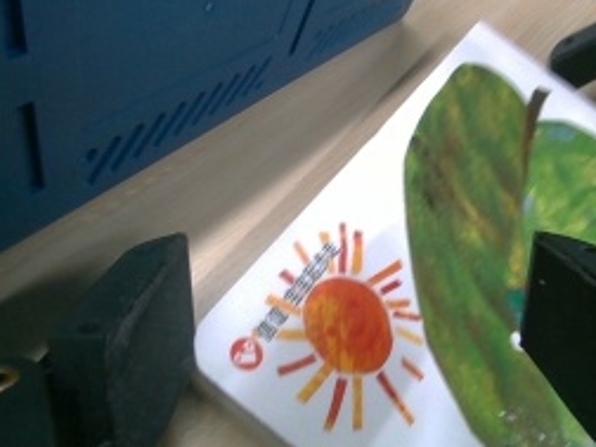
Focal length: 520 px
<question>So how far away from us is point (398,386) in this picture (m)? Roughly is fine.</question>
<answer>0.12 m</answer>
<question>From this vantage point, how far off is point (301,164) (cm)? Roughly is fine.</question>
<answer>16 cm</answer>
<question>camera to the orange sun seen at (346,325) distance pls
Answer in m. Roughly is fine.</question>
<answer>0.12 m</answer>
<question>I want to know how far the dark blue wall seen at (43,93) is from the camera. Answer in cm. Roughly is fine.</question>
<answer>9 cm</answer>
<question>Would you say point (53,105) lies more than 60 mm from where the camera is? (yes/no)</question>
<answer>Yes</answer>
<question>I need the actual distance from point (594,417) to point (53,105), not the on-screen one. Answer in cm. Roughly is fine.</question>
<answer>10 cm</answer>
